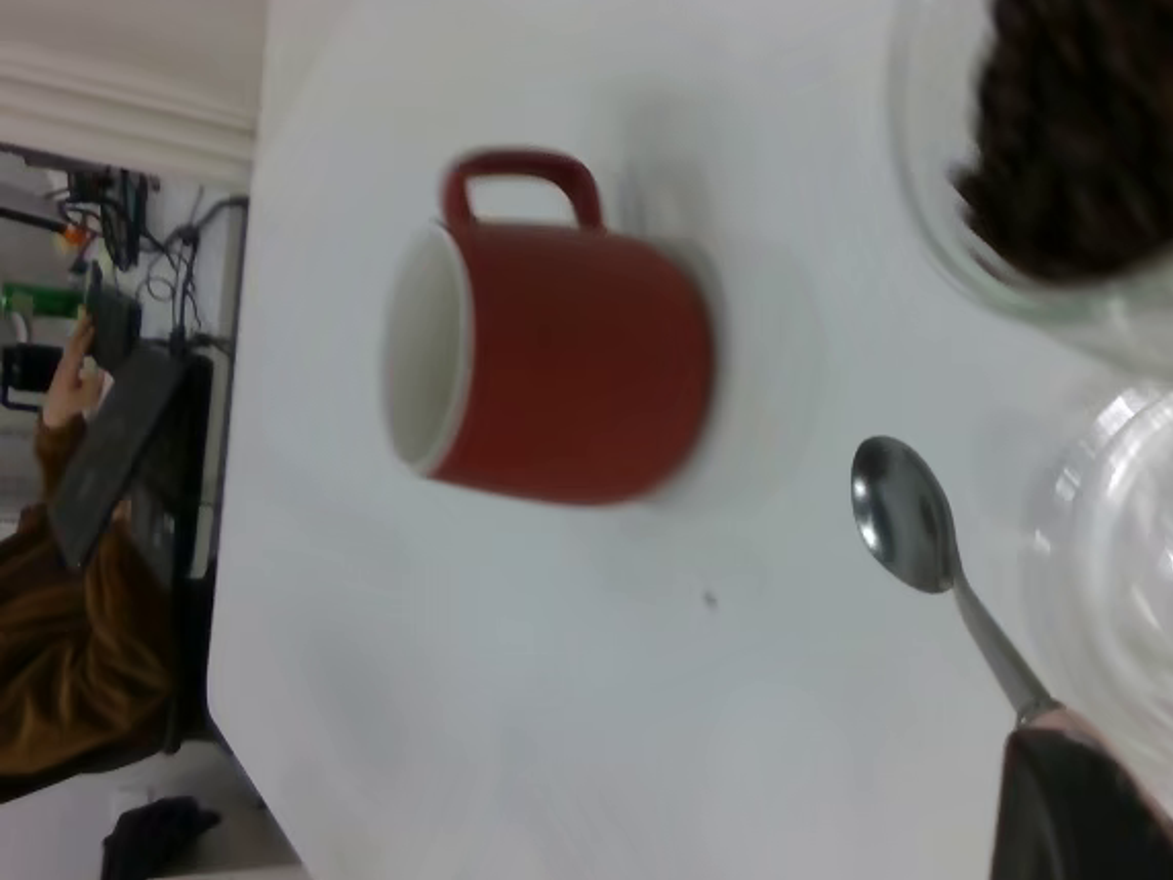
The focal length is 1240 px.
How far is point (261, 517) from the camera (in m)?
0.89
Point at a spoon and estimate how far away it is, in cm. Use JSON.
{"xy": [905, 515], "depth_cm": 20.1}
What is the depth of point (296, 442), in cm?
81.9
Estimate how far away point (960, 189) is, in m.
0.22
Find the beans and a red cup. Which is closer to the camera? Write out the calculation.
Beans: at (1128, 120), depth: about 19.1 cm
Red cup: at (552, 355), depth: about 36.6 cm
Comparison: 19.1 < 36.6
Closer: beans
